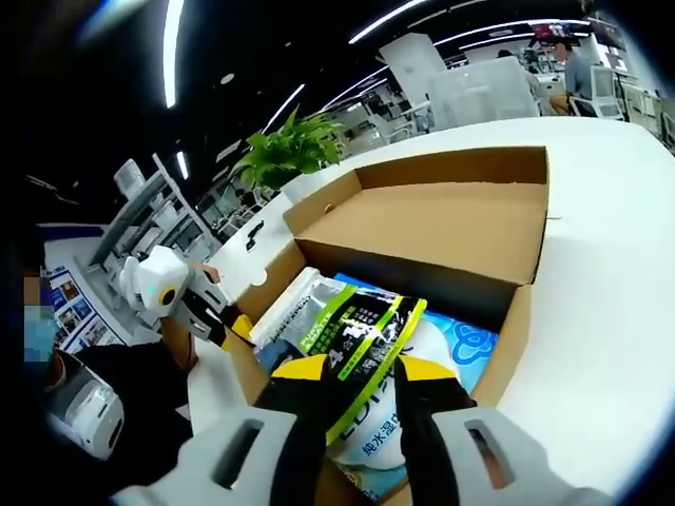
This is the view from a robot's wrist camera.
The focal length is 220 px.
Find the distance between the point at x=315, y=334 and the point at x=224, y=172. I need it in centimetres.

Roughly 564.4 centimeters in a straight line.

What depth does the camera see the point at x=448, y=347 at, in centimetres?

The point at x=448, y=347 sits about 11.5 centimeters away.

the camera and the point at x=180, y=319 more than 40 centimeters apart?

Nope.

Of the point at x=284, y=309 and the point at x=335, y=156, which is a longer way from the camera?

I think the point at x=335, y=156.

What depth does the camera see the point at x=315, y=334 at, in centimetres?

Estimated at 17.4 centimeters.

How far away does the point at x=224, y=172 sit from the point where this was shot, in centimetres?

Around 438.8 centimeters.

Work out how far the point at x=488, y=376 is from the camera's viewpoint. I need it in centimetres.

6.9 centimeters, roughly.

Measure the straight-line distance from the point at x=335, y=156 to the point at x=448, y=347. I need it in centimetres.

Estimated: 68.4 centimeters.

